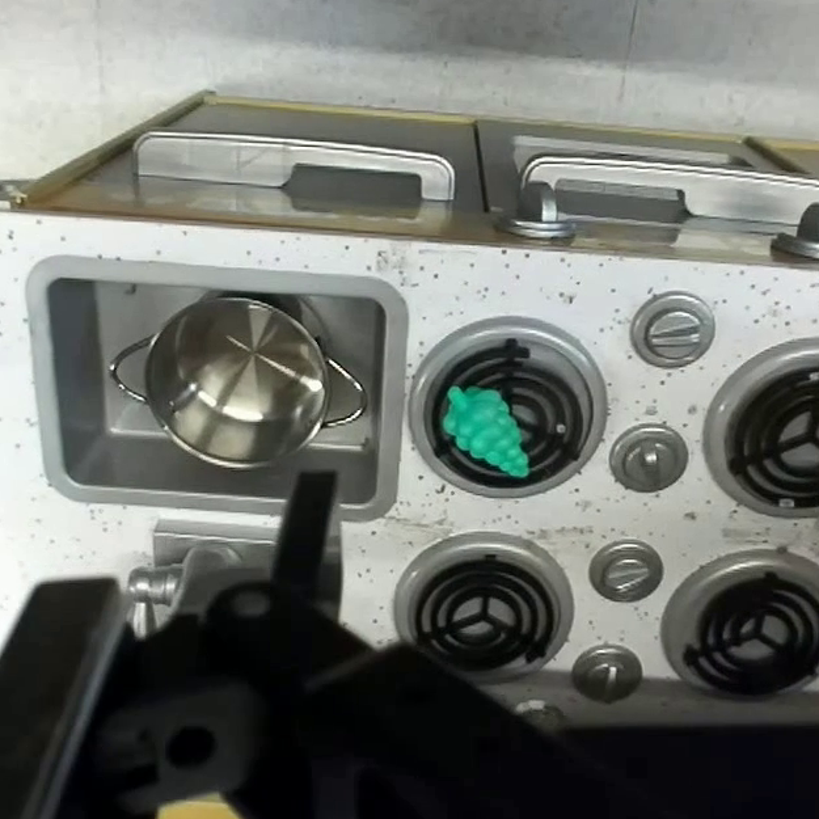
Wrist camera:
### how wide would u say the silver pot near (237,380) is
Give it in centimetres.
13.0 centimetres

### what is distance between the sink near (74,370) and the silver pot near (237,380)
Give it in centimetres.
11.3 centimetres

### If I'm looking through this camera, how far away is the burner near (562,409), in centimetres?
63.2 centimetres

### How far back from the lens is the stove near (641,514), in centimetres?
67.4 centimetres

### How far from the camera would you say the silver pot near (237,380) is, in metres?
0.699 metres

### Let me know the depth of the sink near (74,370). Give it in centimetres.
67.6 centimetres

